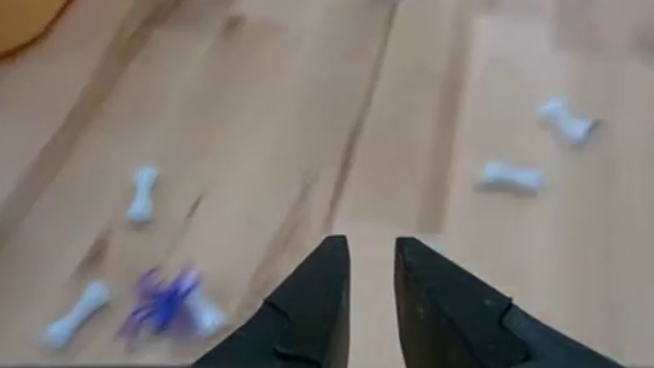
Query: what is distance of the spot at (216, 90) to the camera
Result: Approximately 25.1 centimetres.
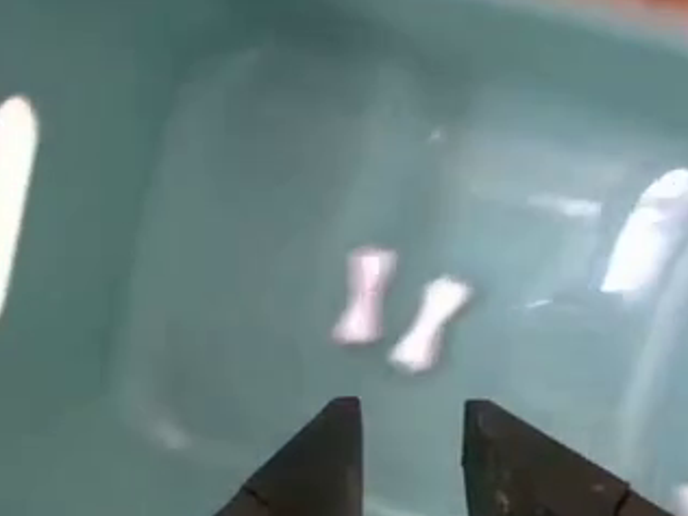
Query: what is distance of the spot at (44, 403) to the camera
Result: Approximately 16.4 centimetres.
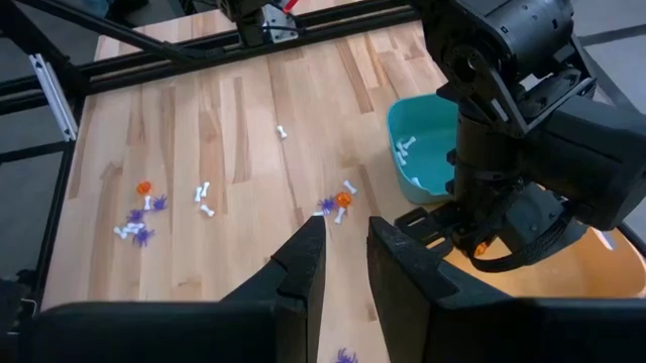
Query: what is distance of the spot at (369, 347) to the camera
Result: Approximately 38.8 centimetres.
